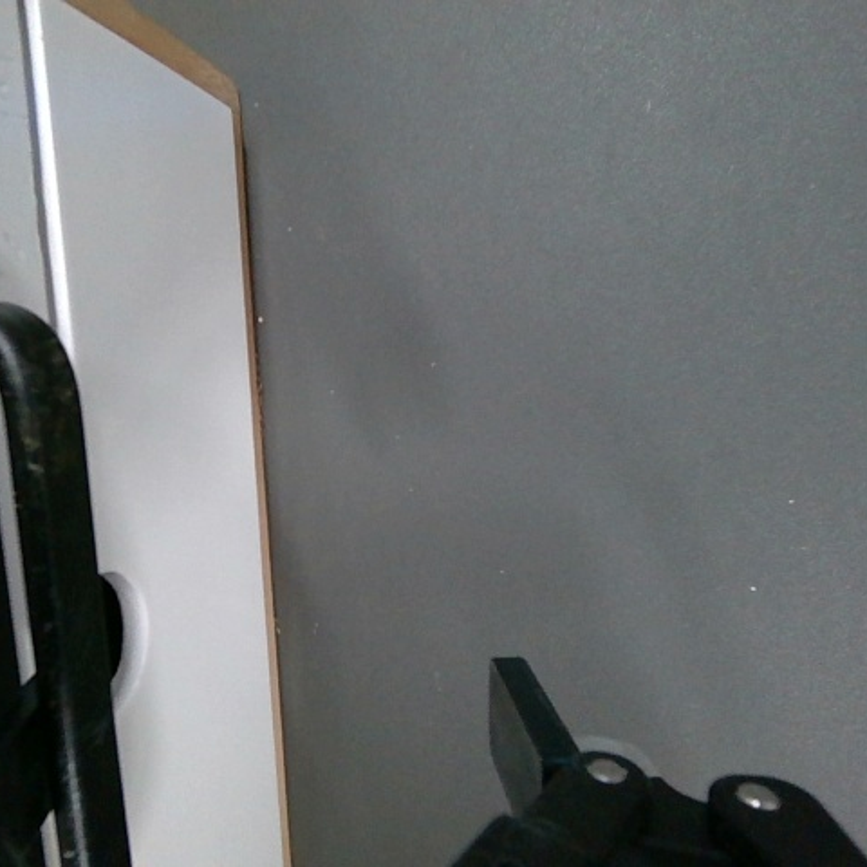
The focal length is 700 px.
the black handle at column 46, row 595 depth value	0.119 m
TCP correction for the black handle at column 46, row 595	left: 0.038 m, then up: 0.040 m
